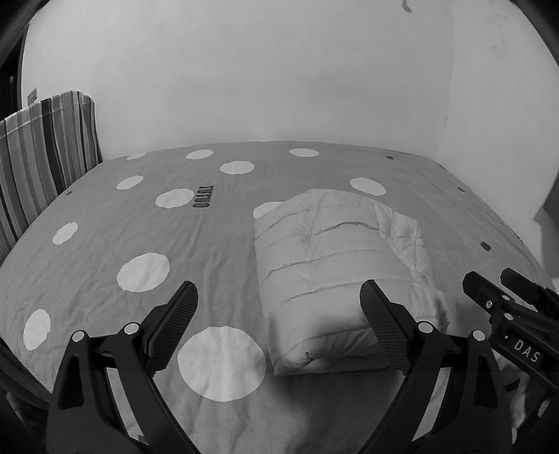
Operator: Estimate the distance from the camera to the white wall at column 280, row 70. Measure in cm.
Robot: 66.6 centimeters.
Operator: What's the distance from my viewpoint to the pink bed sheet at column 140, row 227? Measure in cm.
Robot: 38.9 centimeters.
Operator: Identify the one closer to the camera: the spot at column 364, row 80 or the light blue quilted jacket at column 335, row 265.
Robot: The light blue quilted jacket at column 335, row 265.
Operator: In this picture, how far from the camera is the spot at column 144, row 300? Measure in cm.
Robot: 25.7 centimeters.
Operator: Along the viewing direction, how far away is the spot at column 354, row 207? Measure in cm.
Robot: 31.8 centimeters.
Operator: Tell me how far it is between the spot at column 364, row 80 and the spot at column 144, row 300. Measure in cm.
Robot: 99.5 centimeters.
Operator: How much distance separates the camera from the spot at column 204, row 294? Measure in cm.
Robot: 28.0 centimeters.
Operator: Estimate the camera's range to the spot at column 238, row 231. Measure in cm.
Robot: 39.9 centimeters.
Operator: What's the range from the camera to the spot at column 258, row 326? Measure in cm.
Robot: 24.4 centimeters.
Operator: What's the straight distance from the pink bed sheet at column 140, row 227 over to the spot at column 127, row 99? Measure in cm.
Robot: 74.9 centimeters.
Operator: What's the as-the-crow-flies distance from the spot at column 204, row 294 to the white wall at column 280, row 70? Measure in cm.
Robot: 80.8 centimeters.
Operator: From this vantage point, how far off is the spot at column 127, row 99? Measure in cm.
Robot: 65.3 centimeters.
